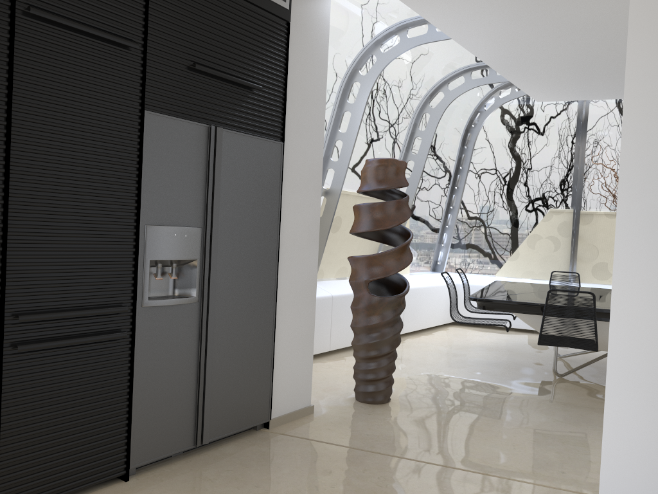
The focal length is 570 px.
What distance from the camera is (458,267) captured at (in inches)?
347

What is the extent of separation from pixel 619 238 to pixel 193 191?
6.87ft

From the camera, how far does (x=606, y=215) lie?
775 cm

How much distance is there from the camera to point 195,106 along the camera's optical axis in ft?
9.83

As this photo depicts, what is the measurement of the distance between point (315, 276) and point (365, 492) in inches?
60.3

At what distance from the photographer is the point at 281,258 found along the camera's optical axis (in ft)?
11.9

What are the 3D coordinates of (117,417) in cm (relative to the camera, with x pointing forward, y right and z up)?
(271, -101, -81)

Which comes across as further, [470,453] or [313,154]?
[313,154]

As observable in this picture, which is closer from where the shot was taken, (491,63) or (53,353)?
(53,353)

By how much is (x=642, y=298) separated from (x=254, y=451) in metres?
2.34

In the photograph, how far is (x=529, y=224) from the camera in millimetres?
8235

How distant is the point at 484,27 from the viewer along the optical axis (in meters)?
4.42

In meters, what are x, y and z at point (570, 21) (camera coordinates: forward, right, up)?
(4.20, 1.78, 1.66)

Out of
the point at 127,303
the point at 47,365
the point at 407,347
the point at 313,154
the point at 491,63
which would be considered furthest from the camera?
the point at 407,347

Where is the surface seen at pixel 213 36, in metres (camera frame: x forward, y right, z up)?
(3.06, -0.62, 1.13)

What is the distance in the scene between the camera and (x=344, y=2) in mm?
4797

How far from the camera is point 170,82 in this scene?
2860 millimetres

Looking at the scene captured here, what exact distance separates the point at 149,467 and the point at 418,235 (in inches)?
228

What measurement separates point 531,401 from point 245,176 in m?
2.94

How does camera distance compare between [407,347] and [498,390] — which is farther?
[407,347]

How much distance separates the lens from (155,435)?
2.89m

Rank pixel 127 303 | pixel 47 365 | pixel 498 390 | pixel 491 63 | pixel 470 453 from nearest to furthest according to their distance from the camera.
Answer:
pixel 47 365 < pixel 127 303 < pixel 470 453 < pixel 498 390 < pixel 491 63

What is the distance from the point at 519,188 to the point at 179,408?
21.1 ft
